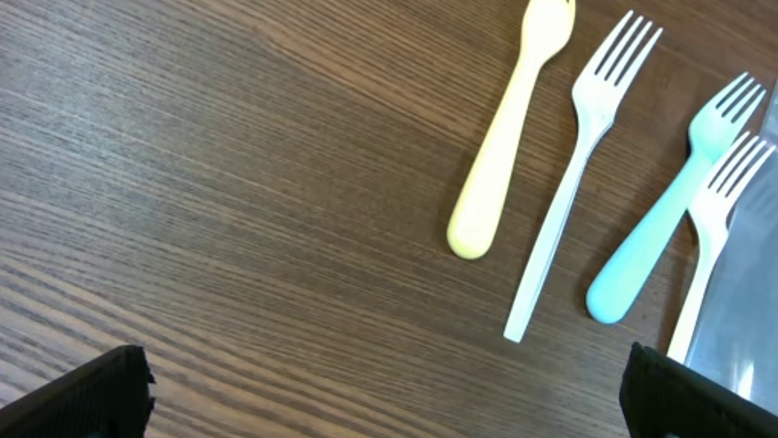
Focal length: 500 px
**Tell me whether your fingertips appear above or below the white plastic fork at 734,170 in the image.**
Below.

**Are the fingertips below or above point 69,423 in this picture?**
Above.

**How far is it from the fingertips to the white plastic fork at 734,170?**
Roughly 26 centimeters.

